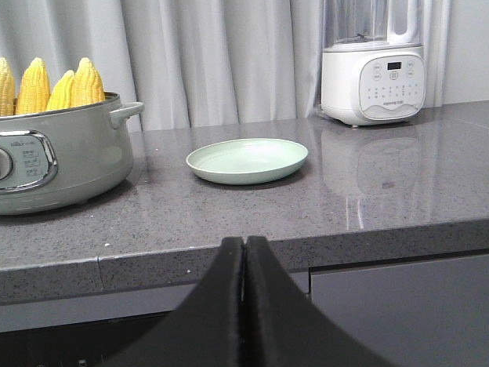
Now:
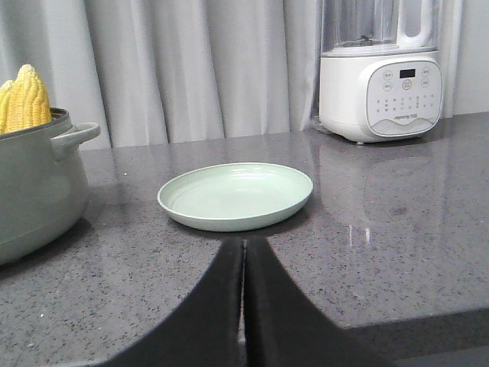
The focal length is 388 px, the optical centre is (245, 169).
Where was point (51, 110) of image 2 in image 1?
[104, 93]
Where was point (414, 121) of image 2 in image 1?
[401, 107]
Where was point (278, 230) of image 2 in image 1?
[279, 184]
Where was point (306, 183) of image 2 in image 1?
[302, 151]
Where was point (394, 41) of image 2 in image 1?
[385, 39]
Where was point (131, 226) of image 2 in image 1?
[166, 182]
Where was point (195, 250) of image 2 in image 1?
[216, 196]
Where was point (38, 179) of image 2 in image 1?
[102, 140]
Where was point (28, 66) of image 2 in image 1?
[86, 59]
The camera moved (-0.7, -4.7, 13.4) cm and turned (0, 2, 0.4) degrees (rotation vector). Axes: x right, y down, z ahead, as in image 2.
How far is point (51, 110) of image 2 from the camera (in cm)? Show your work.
In image 1: (104, 93)
Lens distortion: small
Without the rotation = (104, 93) rotated by (0, -2, -0.4) degrees = (88, 93)
Shift in x = 88 - 51 = 37 px
Pixels from centre = 88 - 245 = -157 px
Depth = (focal length * move right - pixels from centre * move ahead) / shift = (388 * (-0.7) - (-157) * 13.4) / 37 = (-271.6 - (-2103.8)) / 37 = 1832.2 / 37 = 49.5 cm
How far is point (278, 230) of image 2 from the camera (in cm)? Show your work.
In image 1: (279, 184)
Lens distortion: small
Without the rotation = (279, 184) rotated by (0, -2, -0.4) degrees = (265, 184)
Shift in y = 184 - 230 = -46 px
Pixels from centre = 184 - 169 = 15 px
Depth = (focal length * move down - pixels from centre * move ahead) / shift = (388 * (-4.7) - 15 * 13.4) / (-46) = (-1823.6 - 201) / (-46) = -2024.6 / (-46) = 44.0 cm
